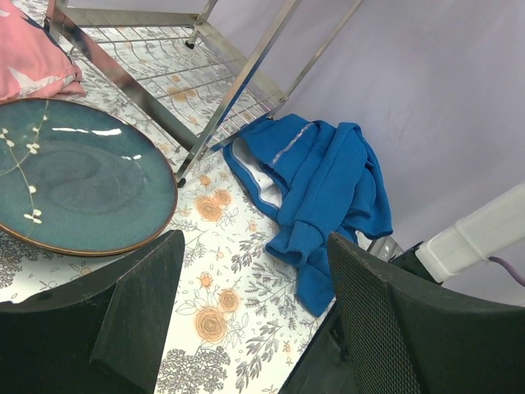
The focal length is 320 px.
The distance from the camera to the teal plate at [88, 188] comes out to 35.8 centimetres.
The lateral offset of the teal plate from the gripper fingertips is 18.8 centimetres left.
